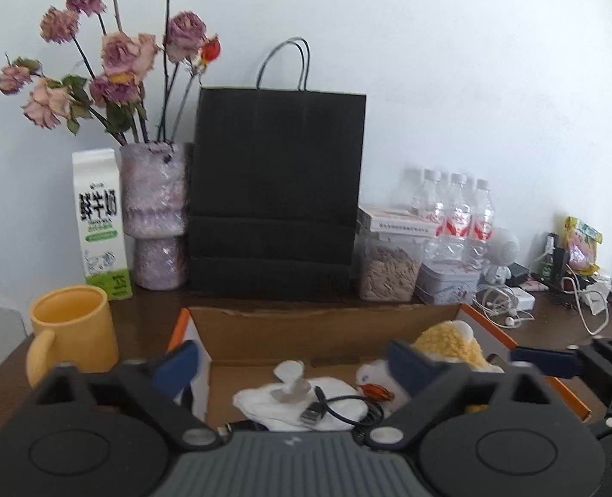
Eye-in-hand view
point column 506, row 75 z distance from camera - 0.54 m
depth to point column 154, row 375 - 0.09 m
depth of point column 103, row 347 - 0.27 m
